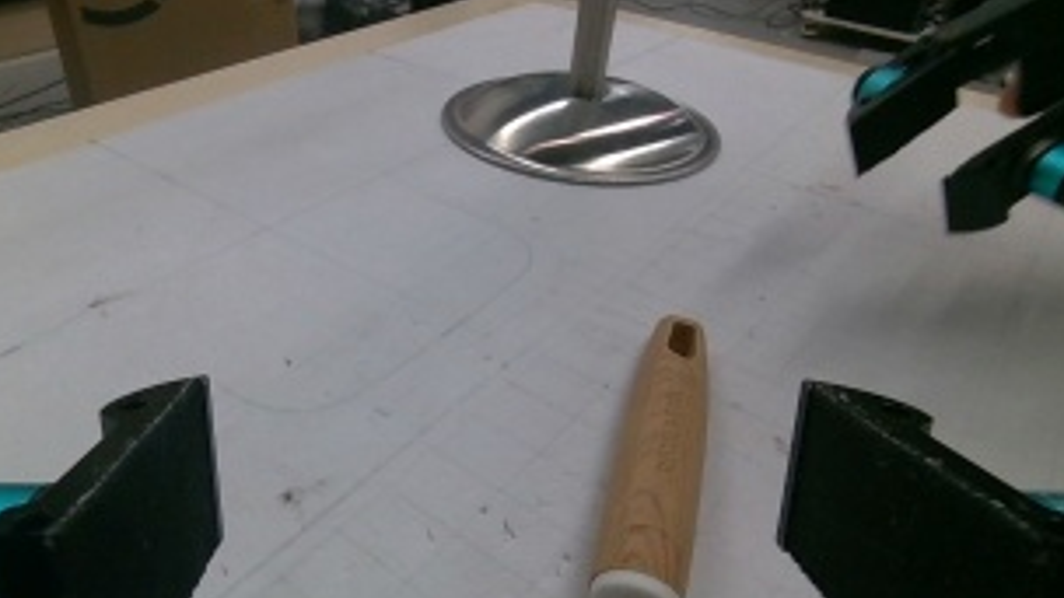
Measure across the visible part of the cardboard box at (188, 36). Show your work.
Physical size ≈ 52.6 cm
Endpoints: (57, 36), (295, 36)
Apparent size = 295 − 57 = 238 px
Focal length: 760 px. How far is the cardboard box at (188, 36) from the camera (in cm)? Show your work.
Distance from the camera = focal length × physical size / apparent size = 760 × 52.6 / 238 = 168.0 cm
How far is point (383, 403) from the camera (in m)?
0.236
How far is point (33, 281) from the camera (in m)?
0.281
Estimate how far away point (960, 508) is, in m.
0.072
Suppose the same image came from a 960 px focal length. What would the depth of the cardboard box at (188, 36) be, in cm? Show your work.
Distance from the camera = focal length × physical size / apparent size = 960 × 52.6 / 238 = 212.2 cm
